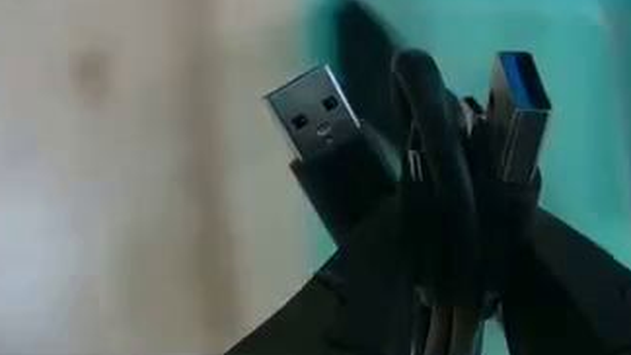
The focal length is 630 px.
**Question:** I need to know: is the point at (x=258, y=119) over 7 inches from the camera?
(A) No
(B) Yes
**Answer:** B

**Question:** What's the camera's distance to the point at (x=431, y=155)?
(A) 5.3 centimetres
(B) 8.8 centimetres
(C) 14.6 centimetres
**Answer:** B

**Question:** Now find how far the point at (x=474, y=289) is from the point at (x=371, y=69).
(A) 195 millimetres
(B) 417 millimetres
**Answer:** A

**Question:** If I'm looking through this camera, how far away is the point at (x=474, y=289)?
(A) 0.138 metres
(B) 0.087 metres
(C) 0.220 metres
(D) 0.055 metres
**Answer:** B

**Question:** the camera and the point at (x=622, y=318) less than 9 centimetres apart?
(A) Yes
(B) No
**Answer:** A

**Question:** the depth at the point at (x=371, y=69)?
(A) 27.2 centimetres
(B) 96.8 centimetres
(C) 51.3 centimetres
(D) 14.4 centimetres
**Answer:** A

